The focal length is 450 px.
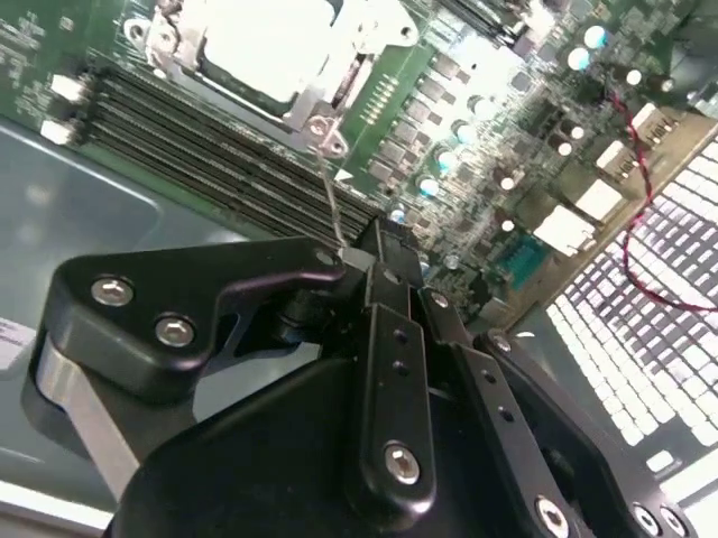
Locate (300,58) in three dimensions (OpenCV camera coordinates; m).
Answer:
(-0.023, -0.085, 0.180)

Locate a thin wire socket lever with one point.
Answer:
[331, 197]

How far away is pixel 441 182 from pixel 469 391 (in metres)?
0.143

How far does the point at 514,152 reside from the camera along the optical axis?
208 mm

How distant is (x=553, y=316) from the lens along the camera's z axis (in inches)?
7.96

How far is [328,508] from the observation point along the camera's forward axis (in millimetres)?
61

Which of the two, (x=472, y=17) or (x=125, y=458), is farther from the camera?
(x=472, y=17)

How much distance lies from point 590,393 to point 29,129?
0.265 meters

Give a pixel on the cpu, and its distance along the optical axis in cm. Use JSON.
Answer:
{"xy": [264, 39], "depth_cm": 17.6}

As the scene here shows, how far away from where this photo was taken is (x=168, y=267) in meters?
0.084

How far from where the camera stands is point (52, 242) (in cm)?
20.8

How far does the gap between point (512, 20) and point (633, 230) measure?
0.324ft

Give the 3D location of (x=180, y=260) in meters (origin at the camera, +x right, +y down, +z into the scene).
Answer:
(-0.035, -0.001, 0.087)

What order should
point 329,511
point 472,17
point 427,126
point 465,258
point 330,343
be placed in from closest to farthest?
point 329,511, point 330,343, point 472,17, point 427,126, point 465,258

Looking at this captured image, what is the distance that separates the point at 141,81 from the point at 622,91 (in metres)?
0.207

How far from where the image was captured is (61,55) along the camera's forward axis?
0.607 feet

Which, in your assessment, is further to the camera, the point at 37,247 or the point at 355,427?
the point at 37,247

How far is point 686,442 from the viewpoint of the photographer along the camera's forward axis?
0.132 m

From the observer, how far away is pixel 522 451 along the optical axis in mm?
78
